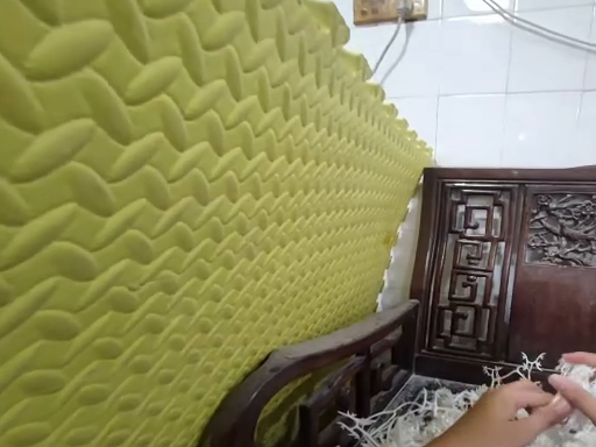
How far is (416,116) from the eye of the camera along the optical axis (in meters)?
0.83

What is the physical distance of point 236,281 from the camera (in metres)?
0.32

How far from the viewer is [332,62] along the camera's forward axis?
280 millimetres

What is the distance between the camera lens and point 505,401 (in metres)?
0.28

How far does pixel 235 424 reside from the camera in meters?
0.37

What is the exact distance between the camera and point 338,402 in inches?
21.83

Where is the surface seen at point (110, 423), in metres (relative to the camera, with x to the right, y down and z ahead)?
(-0.101, 0.151, 0.248)

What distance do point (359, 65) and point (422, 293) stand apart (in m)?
0.63

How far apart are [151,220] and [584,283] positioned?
0.74 metres

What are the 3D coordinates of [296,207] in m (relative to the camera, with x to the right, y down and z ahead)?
(0.000, -0.018, 0.355)

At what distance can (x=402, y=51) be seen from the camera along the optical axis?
83.4 centimetres

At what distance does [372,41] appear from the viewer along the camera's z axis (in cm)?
86.8

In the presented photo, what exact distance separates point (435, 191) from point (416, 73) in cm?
34.9

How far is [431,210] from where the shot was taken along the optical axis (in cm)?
79.4

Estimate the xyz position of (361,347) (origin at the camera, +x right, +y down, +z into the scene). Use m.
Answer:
(0.094, 0.265, 0.577)
